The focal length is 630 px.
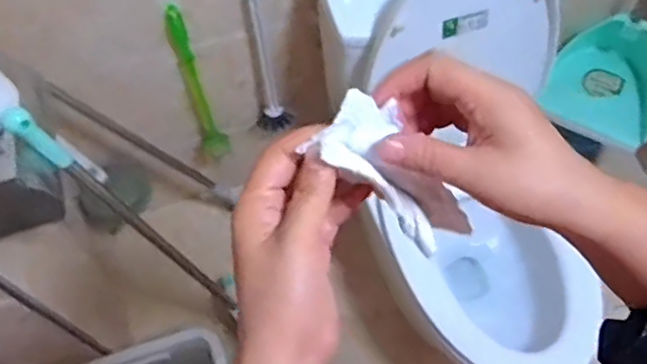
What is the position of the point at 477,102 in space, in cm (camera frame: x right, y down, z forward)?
(8.4, -4.3, 33.5)

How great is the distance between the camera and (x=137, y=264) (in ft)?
4.539

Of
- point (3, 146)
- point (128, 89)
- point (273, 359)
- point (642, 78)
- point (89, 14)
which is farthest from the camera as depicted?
point (642, 78)

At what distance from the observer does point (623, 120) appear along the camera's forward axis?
1.270 m

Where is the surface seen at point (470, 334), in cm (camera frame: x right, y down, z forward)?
(23.4, 24.1, 98.0)

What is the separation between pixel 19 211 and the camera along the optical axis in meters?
0.888

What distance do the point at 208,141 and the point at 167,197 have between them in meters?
0.211

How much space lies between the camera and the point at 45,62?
3.334 ft

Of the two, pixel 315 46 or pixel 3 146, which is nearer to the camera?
pixel 3 146

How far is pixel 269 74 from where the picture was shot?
1.178 m

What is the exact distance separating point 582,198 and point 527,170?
3.5 cm

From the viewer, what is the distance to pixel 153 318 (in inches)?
53.90

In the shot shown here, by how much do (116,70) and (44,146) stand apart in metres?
0.322

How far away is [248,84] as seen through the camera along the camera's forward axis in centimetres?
124.4

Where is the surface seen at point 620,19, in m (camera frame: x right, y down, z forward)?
(0.604, -0.331, 1.219)

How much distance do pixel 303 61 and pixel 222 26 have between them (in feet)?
0.518

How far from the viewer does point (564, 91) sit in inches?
52.81

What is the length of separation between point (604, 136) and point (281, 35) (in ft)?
2.327

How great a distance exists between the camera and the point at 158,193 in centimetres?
139.9

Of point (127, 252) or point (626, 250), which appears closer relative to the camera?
point (626, 250)

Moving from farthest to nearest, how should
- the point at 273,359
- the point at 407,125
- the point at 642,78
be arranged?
the point at 642,78, the point at 407,125, the point at 273,359

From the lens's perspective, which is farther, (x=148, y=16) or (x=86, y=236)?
(x=86, y=236)

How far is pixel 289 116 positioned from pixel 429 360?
1.871 ft
